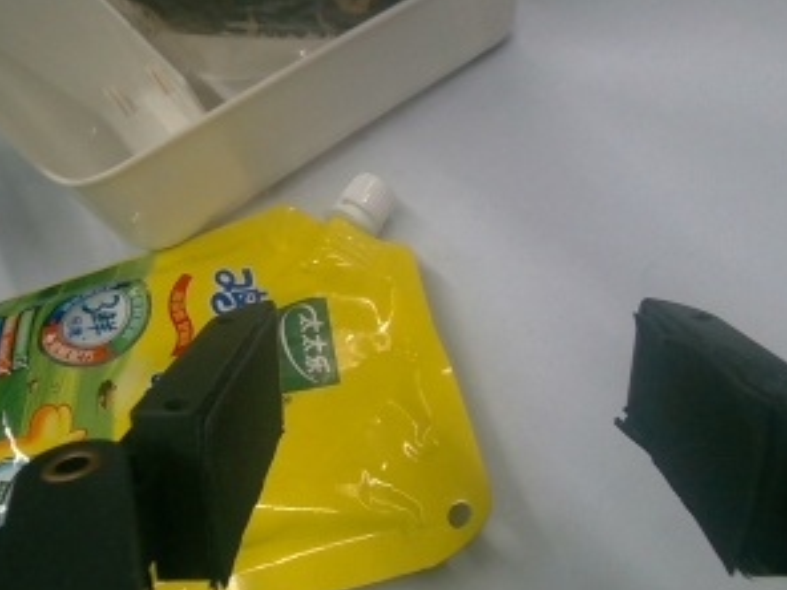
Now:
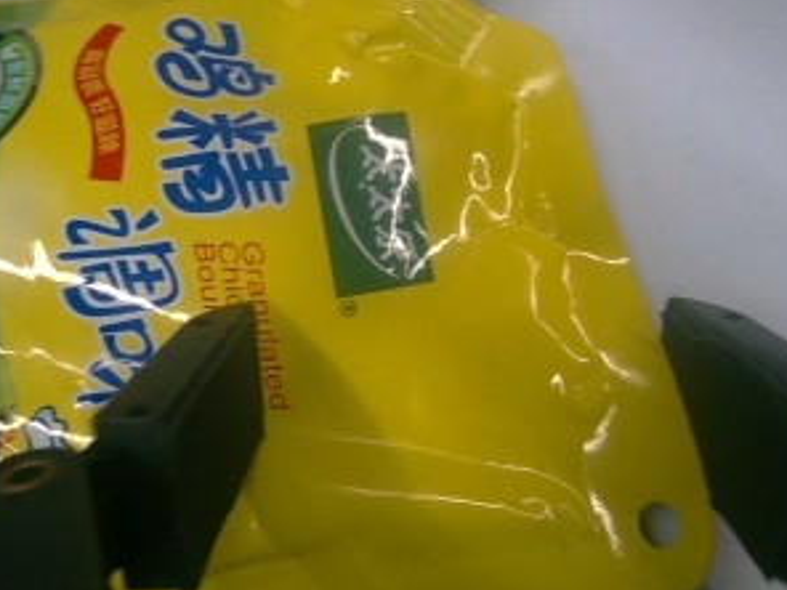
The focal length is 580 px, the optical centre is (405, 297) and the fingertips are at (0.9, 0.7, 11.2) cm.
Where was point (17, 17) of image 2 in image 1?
[136, 270]
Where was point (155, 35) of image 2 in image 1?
[209, 282]
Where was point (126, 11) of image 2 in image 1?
[193, 264]
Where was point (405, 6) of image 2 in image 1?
[334, 238]
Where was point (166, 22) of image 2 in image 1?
[214, 272]
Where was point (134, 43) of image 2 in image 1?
[198, 288]
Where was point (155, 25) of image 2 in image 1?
[209, 274]
